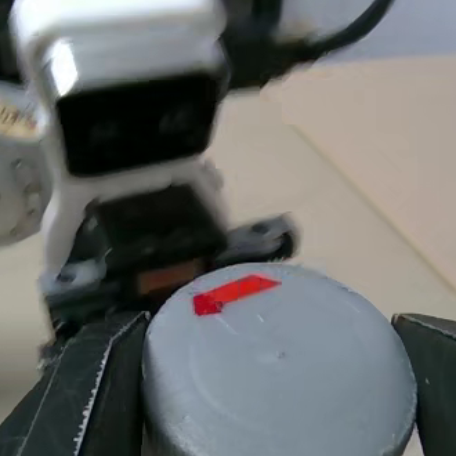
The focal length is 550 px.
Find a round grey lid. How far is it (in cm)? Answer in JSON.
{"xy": [279, 390], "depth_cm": 8.6}
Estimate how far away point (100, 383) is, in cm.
7.2
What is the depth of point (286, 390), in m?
0.086
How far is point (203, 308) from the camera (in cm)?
9.9
